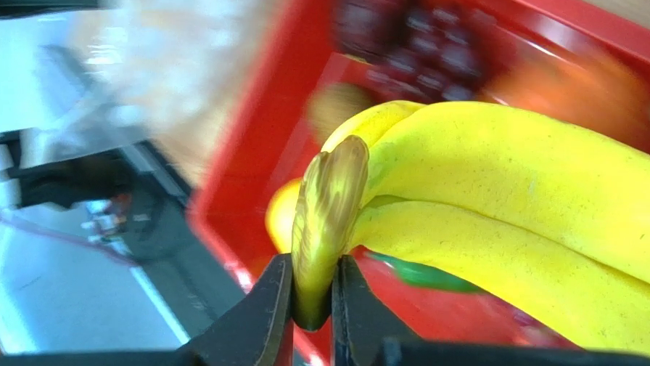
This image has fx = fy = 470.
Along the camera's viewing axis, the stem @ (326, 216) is 11.2 centimetres out.
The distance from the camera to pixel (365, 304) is 9.8 centimetres.
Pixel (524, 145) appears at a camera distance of 15.8 centimetres.
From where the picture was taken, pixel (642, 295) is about 15.3 centimetres away.
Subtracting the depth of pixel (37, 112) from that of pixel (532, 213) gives -64.1 centimetres.
